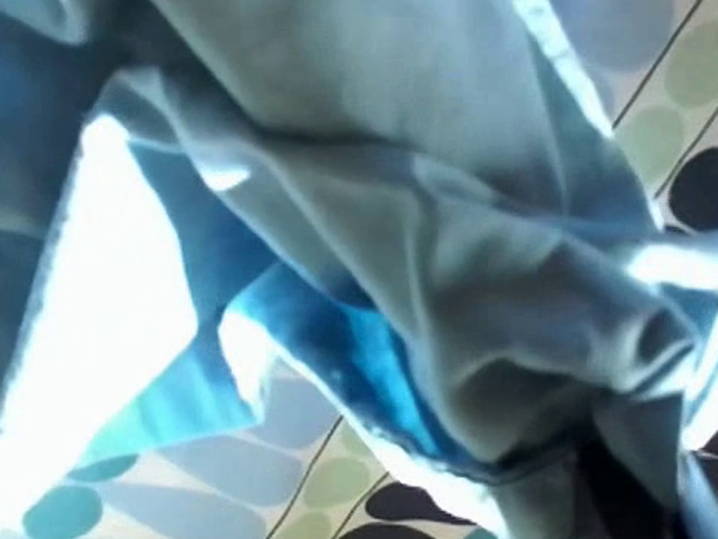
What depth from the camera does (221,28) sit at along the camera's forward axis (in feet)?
0.46

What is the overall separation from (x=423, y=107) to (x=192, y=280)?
0.07 meters

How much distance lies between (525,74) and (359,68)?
0.02 metres

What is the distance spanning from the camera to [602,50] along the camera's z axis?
215 millimetres

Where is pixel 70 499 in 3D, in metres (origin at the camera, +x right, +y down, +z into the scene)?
(-0.063, 0.051, 0.253)

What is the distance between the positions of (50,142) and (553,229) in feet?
0.27

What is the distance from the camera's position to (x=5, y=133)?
6.97 inches

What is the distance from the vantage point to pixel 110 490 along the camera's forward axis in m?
0.25

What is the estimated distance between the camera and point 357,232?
142 millimetres

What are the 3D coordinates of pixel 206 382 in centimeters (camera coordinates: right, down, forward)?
(-3.0, 2.2, 22.5)

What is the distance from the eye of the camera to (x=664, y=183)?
23.8 cm

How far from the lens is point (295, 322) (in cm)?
17.5

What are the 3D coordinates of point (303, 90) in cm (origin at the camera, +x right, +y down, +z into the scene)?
(-0.7, -2.2, 14.3)

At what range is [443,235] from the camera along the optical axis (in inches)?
5.44

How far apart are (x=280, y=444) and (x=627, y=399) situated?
12.9 centimetres

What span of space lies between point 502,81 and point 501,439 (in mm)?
46

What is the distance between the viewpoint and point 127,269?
0.19 metres
